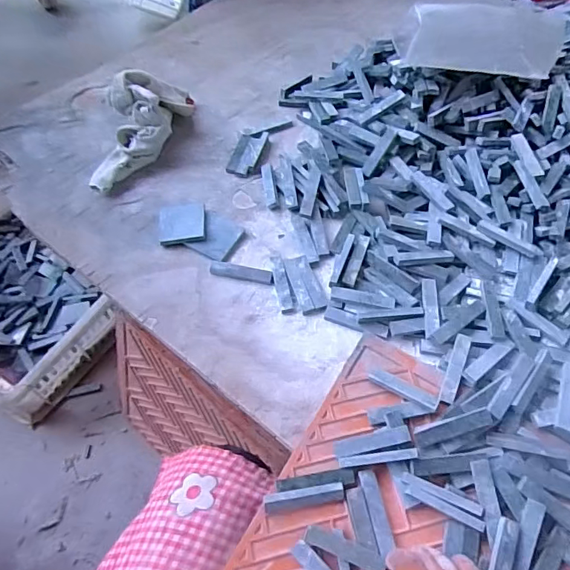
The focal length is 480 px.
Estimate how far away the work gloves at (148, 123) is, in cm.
54.2
